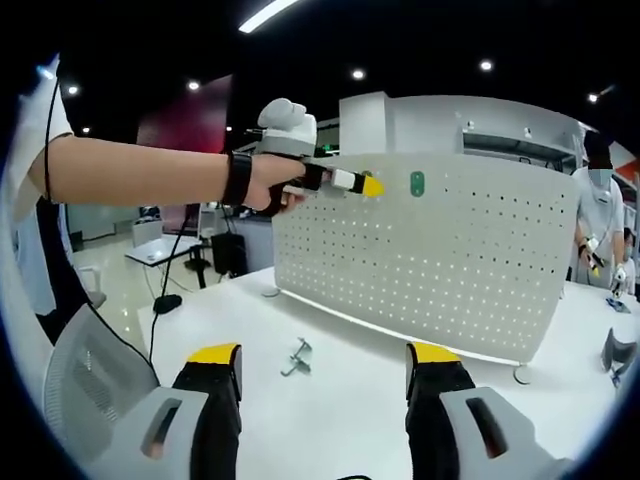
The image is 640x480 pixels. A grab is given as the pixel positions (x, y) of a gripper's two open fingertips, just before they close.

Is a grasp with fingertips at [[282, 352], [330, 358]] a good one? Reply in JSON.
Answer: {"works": false, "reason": "slips"}

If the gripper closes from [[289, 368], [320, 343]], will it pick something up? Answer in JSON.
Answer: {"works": true}

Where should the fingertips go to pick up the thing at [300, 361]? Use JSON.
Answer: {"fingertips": [[286, 364], [321, 346]]}

